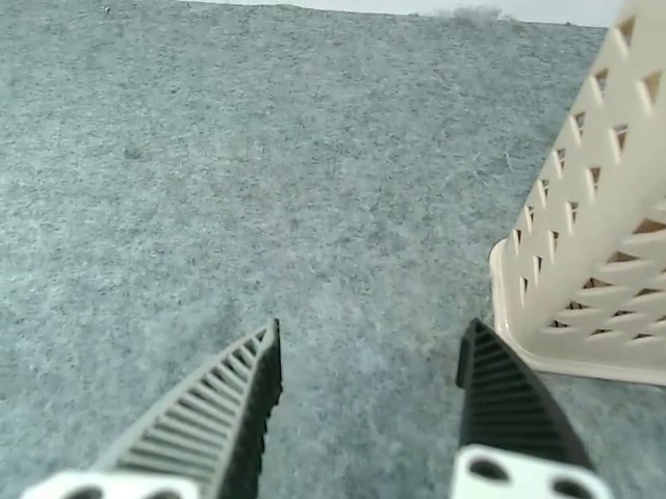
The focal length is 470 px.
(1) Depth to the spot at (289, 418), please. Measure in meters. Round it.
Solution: 0.19 m
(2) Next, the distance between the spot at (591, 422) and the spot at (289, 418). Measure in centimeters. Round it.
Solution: 12 cm
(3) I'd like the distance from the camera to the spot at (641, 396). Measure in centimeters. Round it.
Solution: 20 cm
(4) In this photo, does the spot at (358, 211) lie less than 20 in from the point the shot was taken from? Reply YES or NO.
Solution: YES
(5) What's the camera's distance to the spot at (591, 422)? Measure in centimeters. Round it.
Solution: 19 cm
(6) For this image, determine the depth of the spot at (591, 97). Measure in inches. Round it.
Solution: 6 in
